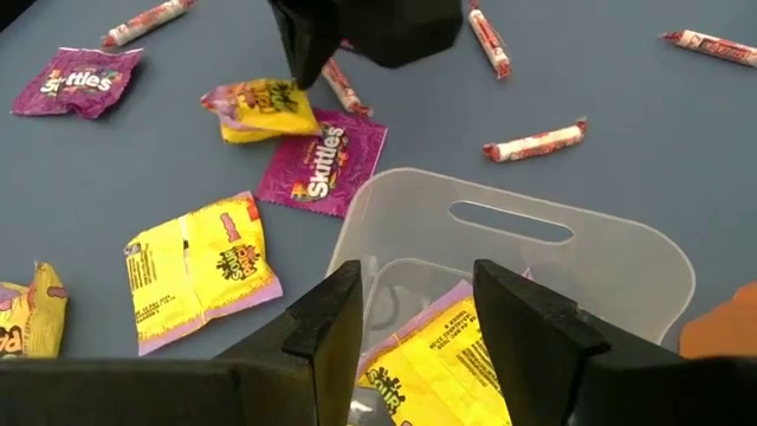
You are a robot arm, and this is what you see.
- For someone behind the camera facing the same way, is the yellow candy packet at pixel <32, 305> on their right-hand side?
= no
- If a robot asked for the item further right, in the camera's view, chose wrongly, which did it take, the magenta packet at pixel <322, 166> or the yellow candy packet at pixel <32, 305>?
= the yellow candy packet
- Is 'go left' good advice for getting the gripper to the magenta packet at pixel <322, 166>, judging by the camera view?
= yes
